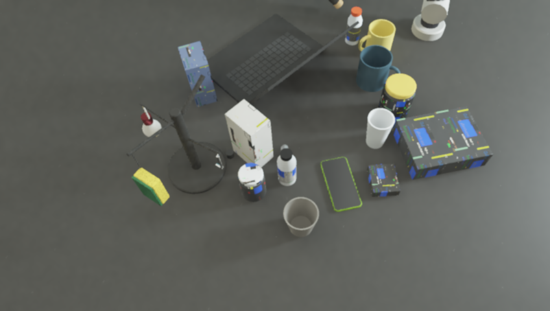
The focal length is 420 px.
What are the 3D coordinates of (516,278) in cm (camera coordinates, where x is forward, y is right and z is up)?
(95.9, 54.8, -27.9)

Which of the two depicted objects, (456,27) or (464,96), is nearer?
(464,96)

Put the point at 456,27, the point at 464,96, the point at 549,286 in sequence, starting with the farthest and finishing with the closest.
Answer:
1. the point at 456,27
2. the point at 464,96
3. the point at 549,286

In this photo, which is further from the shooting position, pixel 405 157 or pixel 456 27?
pixel 456 27

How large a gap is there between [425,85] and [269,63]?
0.473 meters

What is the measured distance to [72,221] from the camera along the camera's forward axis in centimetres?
107.8

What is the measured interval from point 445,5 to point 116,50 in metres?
1.035

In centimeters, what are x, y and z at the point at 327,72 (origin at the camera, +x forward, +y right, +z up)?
(129.8, 16.2, 25.4)

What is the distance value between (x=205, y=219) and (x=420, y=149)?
57.4 cm

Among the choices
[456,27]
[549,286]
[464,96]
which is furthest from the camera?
[456,27]

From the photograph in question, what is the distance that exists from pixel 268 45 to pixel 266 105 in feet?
0.754

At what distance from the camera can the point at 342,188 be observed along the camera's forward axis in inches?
42.66

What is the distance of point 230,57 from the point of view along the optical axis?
133.2 centimetres

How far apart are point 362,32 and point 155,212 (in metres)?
0.863

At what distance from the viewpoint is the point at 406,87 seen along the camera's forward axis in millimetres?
1091

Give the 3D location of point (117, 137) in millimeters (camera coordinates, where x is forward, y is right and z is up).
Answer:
(1206, -449, 51)

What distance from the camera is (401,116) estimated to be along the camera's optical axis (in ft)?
3.769

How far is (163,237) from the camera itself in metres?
1.045

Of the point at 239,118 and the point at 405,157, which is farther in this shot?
the point at 405,157

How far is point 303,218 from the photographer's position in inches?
41.36

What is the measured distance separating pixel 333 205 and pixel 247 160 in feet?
0.839

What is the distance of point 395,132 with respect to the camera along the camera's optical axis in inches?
45.43

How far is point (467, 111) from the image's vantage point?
44.61 inches
